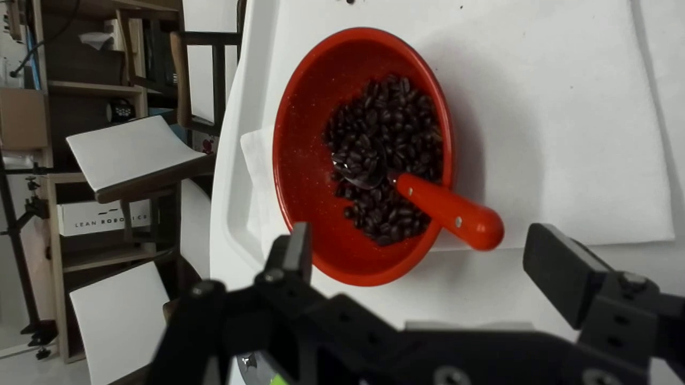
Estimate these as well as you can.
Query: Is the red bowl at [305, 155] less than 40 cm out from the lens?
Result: Yep.
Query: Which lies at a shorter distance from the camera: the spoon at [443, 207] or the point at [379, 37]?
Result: spoon at [443, 207]
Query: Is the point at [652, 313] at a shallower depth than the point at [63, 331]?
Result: Yep.
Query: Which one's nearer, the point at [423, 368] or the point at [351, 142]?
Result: point at [423, 368]
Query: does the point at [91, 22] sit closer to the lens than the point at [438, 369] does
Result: Nope.
